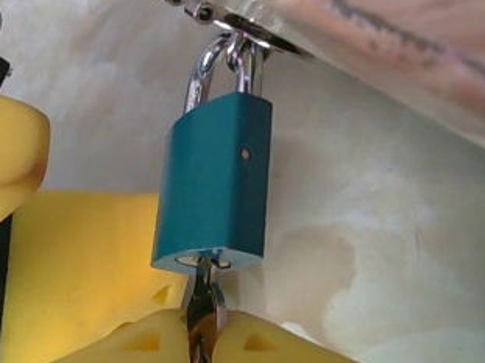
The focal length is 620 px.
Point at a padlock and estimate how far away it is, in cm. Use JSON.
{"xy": [215, 172], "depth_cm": 9.1}
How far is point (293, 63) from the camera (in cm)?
17.7
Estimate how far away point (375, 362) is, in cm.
12.4
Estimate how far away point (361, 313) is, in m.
0.131
